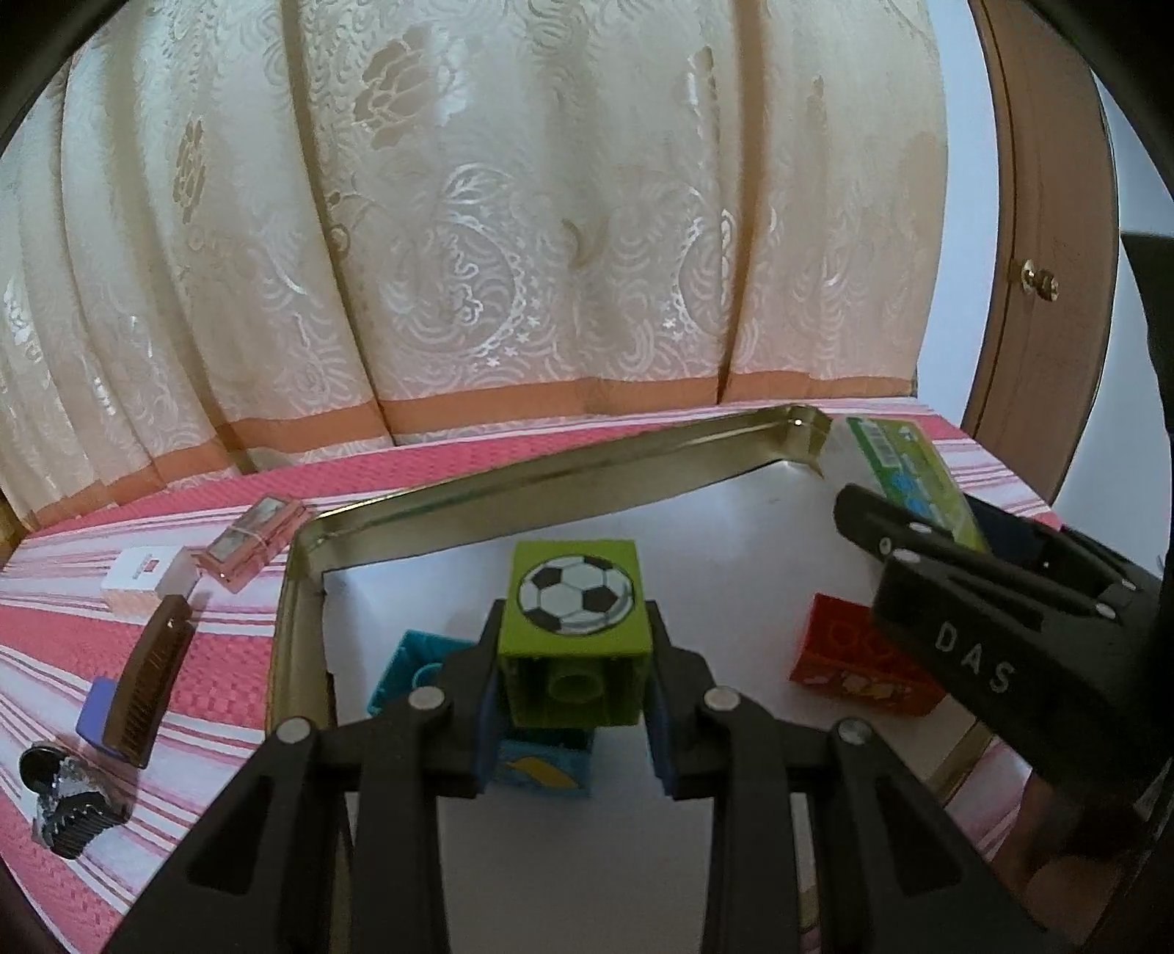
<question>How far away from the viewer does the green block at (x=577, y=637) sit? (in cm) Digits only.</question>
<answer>8.9</answer>
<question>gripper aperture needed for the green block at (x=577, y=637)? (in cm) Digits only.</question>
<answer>3.1</answer>
